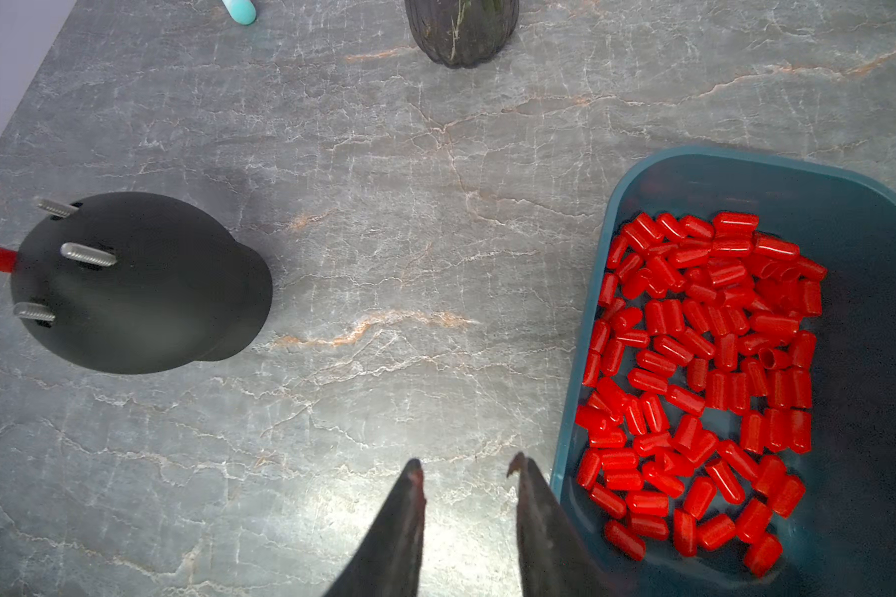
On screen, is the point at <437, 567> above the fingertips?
no
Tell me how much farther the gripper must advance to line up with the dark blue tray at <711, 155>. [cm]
approx. 14.9 cm
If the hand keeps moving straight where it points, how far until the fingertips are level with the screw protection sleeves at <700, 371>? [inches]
approx. 4.5 in
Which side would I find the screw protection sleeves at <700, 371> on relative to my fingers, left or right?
right
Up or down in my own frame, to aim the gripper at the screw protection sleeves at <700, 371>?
down
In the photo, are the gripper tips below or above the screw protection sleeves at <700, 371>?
below
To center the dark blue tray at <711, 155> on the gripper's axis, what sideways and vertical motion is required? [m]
0.143 m right and 0.066 m up
